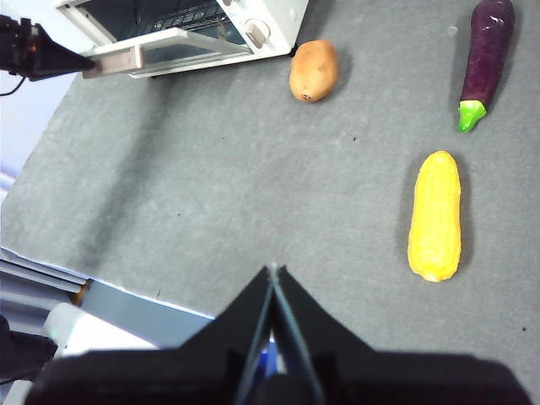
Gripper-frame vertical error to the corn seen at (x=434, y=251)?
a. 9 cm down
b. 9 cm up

a.

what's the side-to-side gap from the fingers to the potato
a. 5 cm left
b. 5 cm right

b.

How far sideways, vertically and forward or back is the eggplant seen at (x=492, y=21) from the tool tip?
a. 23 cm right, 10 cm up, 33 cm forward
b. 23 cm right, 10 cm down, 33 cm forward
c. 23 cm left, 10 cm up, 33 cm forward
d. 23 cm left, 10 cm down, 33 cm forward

a.

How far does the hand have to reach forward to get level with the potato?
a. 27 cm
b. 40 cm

b.

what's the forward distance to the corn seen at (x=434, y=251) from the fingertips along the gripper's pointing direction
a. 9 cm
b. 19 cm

b.

